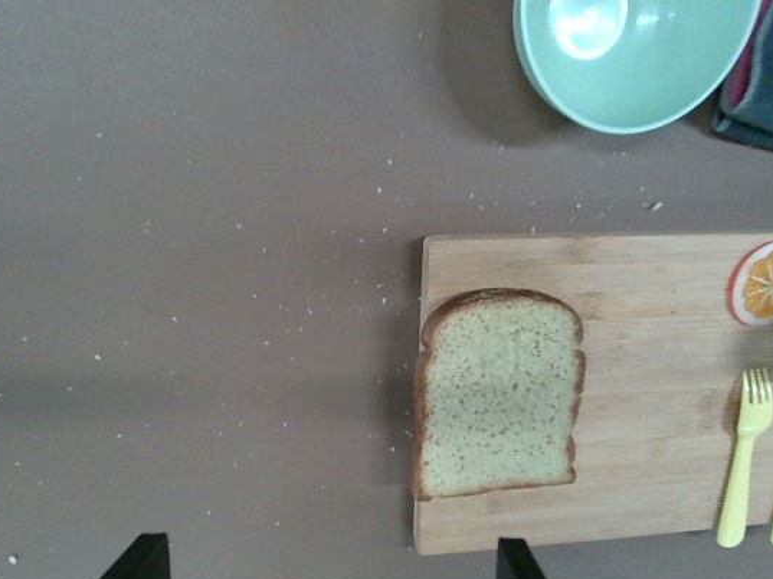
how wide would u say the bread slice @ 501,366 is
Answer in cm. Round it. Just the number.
11
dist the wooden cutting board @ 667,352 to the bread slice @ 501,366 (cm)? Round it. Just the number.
12
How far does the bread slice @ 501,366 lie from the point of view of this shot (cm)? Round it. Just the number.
35
